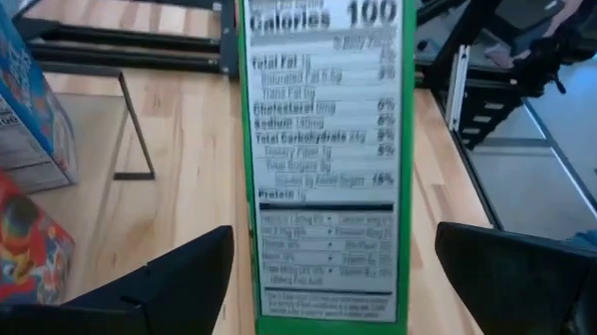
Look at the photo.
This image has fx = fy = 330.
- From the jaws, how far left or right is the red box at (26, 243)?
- 167 millimeters left
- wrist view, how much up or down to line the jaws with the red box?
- 38 millimeters down
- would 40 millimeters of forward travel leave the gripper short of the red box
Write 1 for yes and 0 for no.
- 1
